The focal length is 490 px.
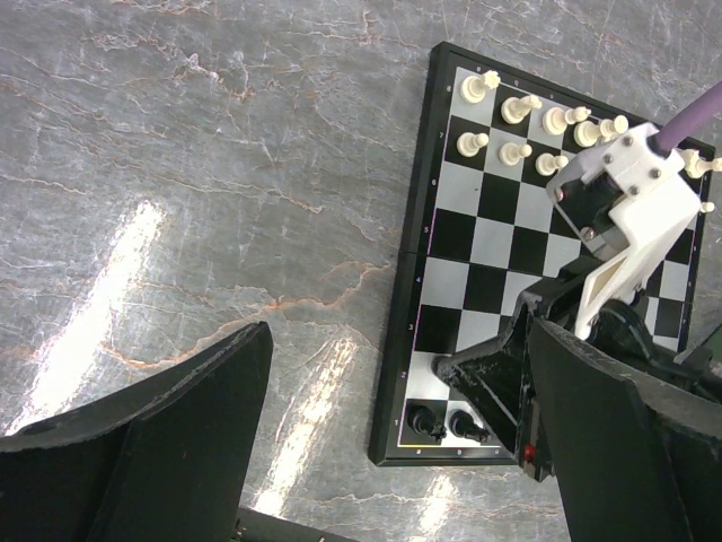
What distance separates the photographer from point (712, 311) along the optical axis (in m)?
0.437

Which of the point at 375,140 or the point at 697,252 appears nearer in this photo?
the point at 375,140

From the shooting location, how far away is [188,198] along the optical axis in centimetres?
29.1

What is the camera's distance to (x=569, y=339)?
12.0cm

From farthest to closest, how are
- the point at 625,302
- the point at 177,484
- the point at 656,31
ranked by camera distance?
the point at 656,31 → the point at 625,302 → the point at 177,484

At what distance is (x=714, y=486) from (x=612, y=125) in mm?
333

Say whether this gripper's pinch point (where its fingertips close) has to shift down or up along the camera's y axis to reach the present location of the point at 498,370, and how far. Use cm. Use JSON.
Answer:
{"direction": "down", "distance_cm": 3.4}

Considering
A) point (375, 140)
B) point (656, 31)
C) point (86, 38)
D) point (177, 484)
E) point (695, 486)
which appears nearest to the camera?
point (695, 486)

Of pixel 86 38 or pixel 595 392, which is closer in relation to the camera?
pixel 595 392

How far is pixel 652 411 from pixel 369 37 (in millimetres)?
304

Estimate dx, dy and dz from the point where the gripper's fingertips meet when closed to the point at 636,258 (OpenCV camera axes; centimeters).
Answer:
(9.3, -2.4, 2.7)

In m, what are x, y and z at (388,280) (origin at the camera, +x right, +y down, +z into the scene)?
(0.020, 0.006, 0.333)

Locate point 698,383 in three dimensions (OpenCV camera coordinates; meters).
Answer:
(0.134, 0.045, 0.180)

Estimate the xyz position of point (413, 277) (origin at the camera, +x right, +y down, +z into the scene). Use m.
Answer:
(0.035, 0.004, 0.320)

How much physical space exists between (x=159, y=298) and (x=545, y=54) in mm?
324

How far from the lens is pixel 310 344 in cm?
31.8

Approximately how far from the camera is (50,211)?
271 millimetres

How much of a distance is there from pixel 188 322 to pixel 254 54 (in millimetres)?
164

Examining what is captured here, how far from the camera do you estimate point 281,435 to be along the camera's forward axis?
0.315 meters

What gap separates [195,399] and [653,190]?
16.1 centimetres

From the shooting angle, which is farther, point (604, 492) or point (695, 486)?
point (604, 492)

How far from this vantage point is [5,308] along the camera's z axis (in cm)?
26.7

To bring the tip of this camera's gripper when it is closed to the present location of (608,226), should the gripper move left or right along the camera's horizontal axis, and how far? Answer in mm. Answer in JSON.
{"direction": "right", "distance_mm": 81}

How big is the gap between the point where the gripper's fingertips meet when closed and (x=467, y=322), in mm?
196

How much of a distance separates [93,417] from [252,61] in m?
0.263

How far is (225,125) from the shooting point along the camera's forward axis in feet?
0.969

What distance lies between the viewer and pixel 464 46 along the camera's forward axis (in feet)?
1.119
